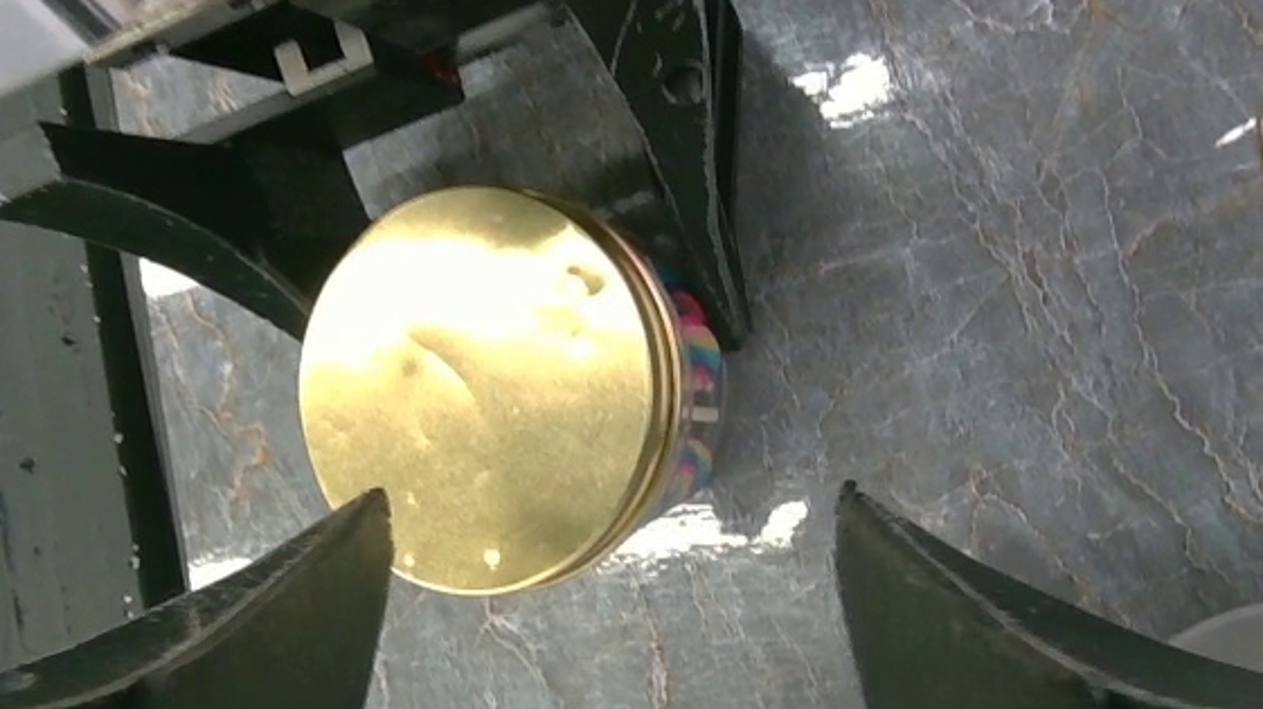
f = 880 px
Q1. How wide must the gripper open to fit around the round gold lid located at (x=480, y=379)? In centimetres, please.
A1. 8.0

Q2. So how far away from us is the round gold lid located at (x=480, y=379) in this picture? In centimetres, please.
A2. 17.3

